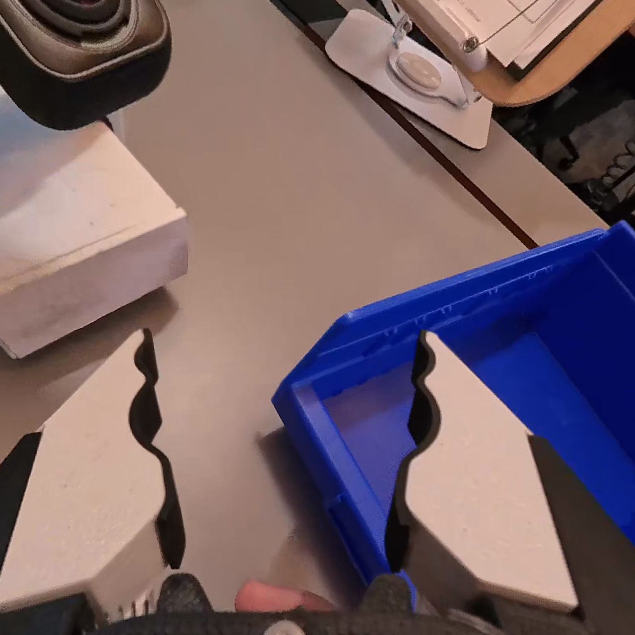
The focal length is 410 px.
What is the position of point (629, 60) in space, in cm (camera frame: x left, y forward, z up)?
(-92.2, 141.7, 75.4)

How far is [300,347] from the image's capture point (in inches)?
11.21

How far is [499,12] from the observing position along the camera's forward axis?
0.395 metres

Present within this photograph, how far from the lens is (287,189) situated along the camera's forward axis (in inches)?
14.43

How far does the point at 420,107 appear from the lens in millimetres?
530

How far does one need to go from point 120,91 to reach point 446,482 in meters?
0.117

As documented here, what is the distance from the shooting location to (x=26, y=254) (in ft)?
0.561

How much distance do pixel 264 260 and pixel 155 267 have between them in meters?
0.106

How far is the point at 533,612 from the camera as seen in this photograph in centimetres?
5.5

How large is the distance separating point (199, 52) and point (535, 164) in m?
0.433

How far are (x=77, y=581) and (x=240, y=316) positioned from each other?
22.9 cm

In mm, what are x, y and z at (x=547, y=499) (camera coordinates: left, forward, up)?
(-41, 73, -33)

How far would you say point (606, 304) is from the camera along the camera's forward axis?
1.149 feet

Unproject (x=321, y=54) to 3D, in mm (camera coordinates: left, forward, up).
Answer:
(2, 512, 298)

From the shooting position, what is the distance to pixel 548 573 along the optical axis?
60 mm

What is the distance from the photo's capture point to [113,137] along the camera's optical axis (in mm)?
221
